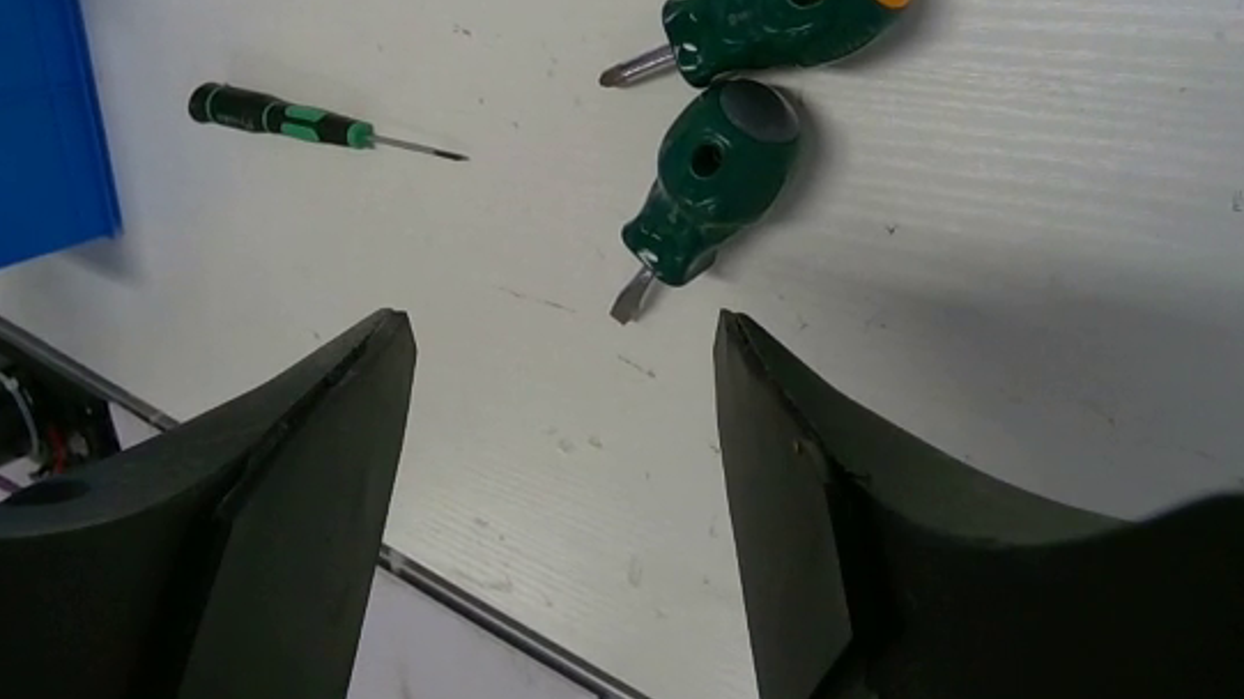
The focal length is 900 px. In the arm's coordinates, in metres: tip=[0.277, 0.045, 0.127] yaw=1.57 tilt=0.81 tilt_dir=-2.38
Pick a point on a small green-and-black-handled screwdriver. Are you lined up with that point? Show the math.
Small green-and-black-handled screwdriver: at (228, 106)
Spot straight below the gripper: (836, 179)
Offset right in the image ≈ -0.257 m
Offset up in the image ≈ -0.010 m (as if seen from straight overhead; perspective puts the point's pixel above the landing spot)
Image right, in the arm's axes = (cos(yaw), sin(yaw)) = (cos(1.57), sin(1.57)) = (0.001, 1.000)
Image up, in the arm's axes = (-sin(yaw), cos(yaw)) = (-1.000, 0.001)
Move = offset right * image right + offset up * image up = -0.257 * (0.001, 1.000) + (-0.010) * (-1.000, 0.001) = (0.010, -0.257) m
Target = tip + move = (0.277, 0.045) + (0.010, -0.257) = (0.287, -0.212) m
Distance to move = sqrt(0.010^2 + (-0.257)^2) = 0.257 m
Lined up (within 0.02 m)? 0.257 >= 0.02, so no
